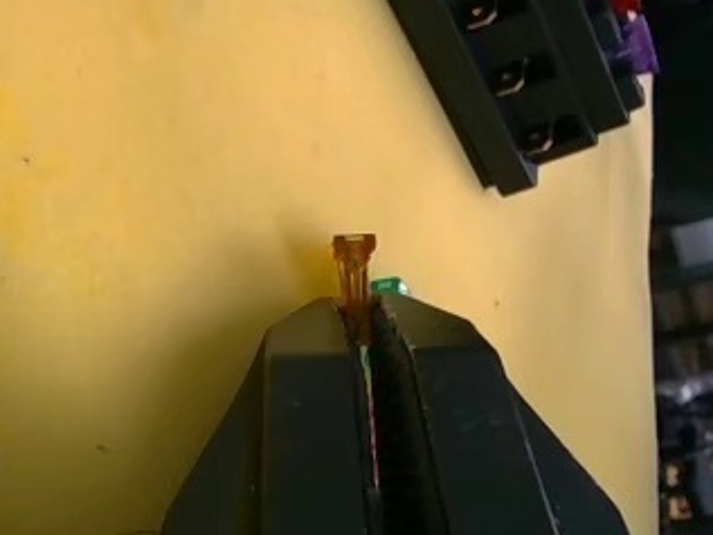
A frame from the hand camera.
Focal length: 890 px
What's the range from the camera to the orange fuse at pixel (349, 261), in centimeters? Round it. about 11 centimeters
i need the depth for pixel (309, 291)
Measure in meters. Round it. about 0.11 meters
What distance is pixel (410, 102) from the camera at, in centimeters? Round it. about 17 centimeters
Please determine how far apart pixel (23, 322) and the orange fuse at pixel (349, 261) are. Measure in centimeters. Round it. about 4 centimeters
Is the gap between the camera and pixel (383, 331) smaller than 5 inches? yes
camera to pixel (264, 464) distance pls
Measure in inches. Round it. about 3 inches
